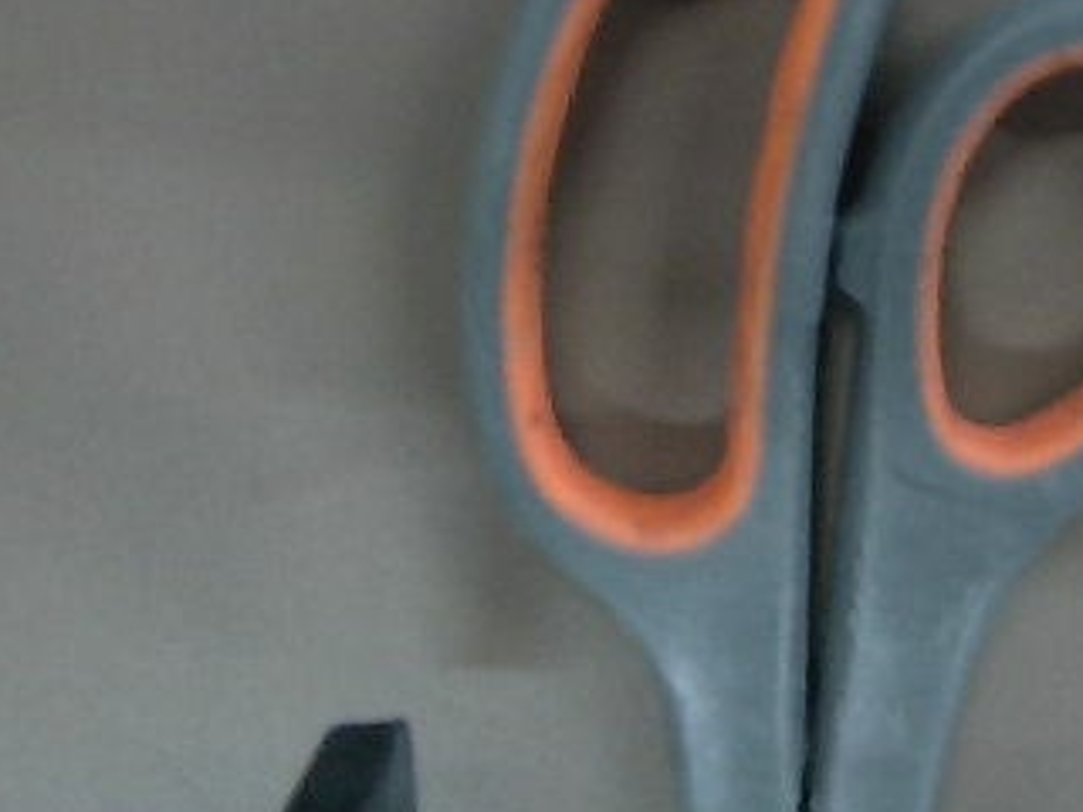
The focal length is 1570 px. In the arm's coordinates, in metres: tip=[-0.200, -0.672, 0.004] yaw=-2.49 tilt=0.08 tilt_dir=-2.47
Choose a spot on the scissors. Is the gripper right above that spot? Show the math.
Scissors: at (807, 752)
Going straight down, the gripper lands at: (873, 740)
Offset right in the image ≈ -0.007 m
Offset up in the image ≈ -0.002 m
Image right, in the arm's axes = (cos(yaw), sin(yaw)) = (cos(-2.49), sin(-2.49)) = (-0.795, -0.606)
Image up, in the arm's axes = (-sin(yaw), cos(yaw)) = (0.606, -0.795)
Move = offset right × image right + offset up × image up = -0.007 × (-0.795, -0.606) + (-0.002) × (0.606, -0.795) = (0.004, 0.006) m
Target = tip + move = (-0.200, -0.672) + (0.004, 0.006) = (-0.196, -0.666) m
Length of the move = √(0.004² + 0.006²) = 0.007 m
Lined up (within 0.02 m)? 0.007 < 0.02, so yes
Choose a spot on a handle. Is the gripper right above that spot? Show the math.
Handle: at (702, 566)
Going straight down, the gripper lands at: (873, 740)
Offset right in the image ≈ -0.017 m
Offset up in the image ≈ 0.019 m
Image right, in the arm's axes = (cos(yaw), sin(yaw)) = (cos(-2.49), sin(-2.49)) = (-0.795, -0.606)
Image up, in the arm's axes = (-sin(yaw), cos(yaw)) = (0.606, -0.795)
Move = offset right × image right + offset up × image up = -0.017 × (-0.795, -0.606) + 0.019 × (0.606, -0.795) = (0.025, -0.005) m
Target = tip + move = (-0.200, -0.672) + (0.025, -0.005) = (-0.175, -0.677) m
Length of the move = √(0.025² + (-0.005)²) = 0.025 m
Lined up (within 0.02 m)? 0.025 ≥ 0.02, so no
